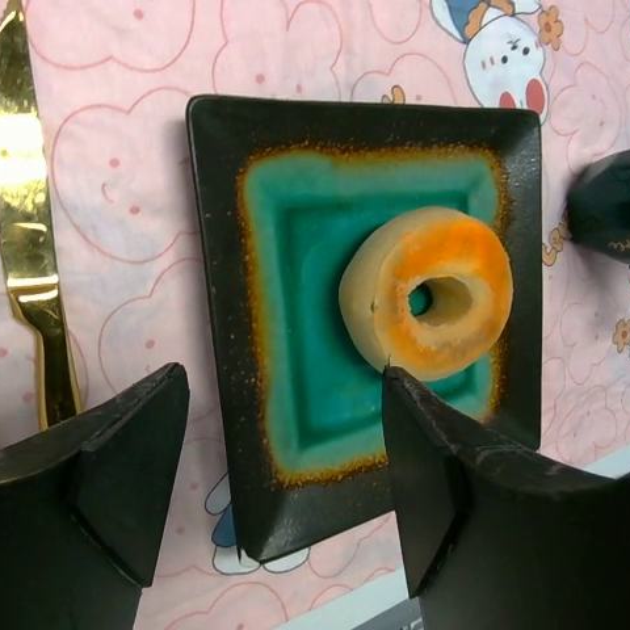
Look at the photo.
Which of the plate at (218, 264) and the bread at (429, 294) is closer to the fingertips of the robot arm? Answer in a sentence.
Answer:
Comparing distances from the fingertips to the plate at (218, 264) and to the bread at (429, 294), the shorter one belongs to the plate.
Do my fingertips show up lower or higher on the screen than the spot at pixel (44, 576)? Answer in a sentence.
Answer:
In the image, the fingertips appear higher than the spot at pixel (44, 576).
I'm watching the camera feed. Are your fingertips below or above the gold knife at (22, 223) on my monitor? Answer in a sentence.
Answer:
The fingertips appear below the gold knife at (22, 223) in the picture.
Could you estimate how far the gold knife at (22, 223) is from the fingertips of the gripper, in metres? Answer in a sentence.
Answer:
The gold knife at (22, 223) sits 0.123 m from the gripper's fingertips.
